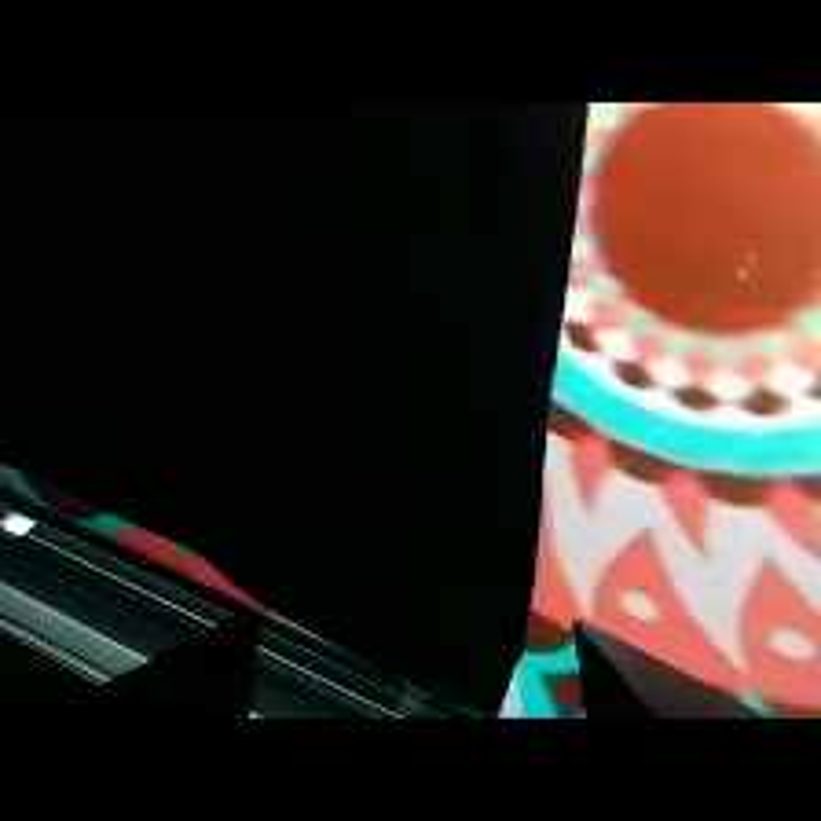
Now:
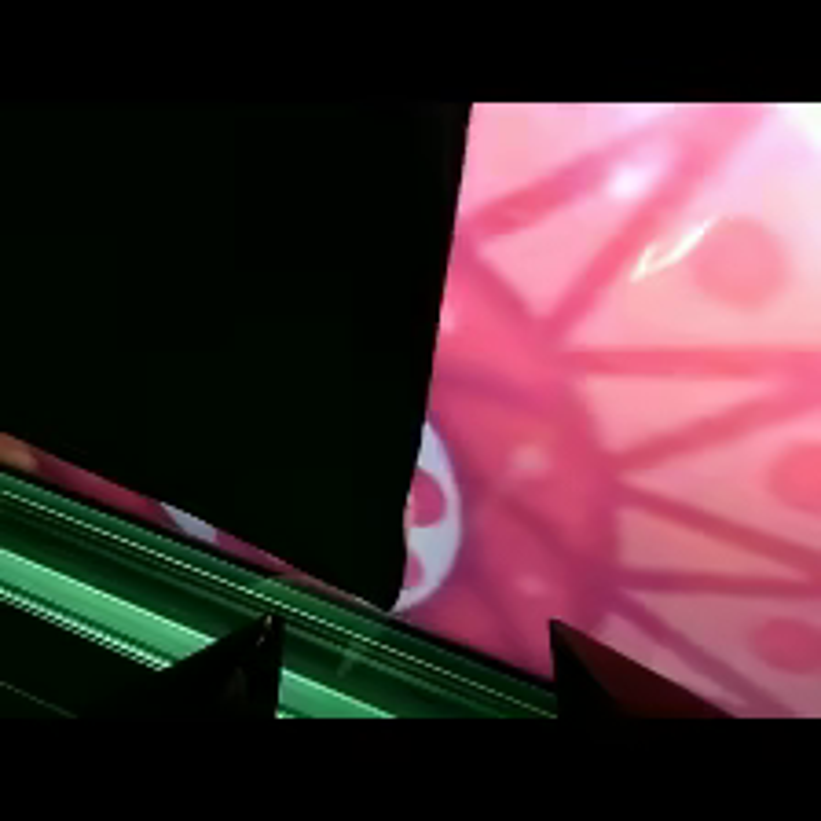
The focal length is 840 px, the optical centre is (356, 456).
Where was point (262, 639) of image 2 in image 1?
on the gripper
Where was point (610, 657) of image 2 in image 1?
on the gripper
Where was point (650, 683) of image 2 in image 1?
on the gripper
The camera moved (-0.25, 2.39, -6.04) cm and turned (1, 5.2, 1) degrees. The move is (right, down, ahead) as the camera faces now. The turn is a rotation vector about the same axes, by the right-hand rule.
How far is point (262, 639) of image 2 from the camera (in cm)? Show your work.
Match in image 1: it moves with the camera, so can't triangulate
Estimated depth ≈ 18.1 cm
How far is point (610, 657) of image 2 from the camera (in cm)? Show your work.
Match in image 1: it moves with the camera, so can't triangulate
Estimated depth ≈ 17.1 cm
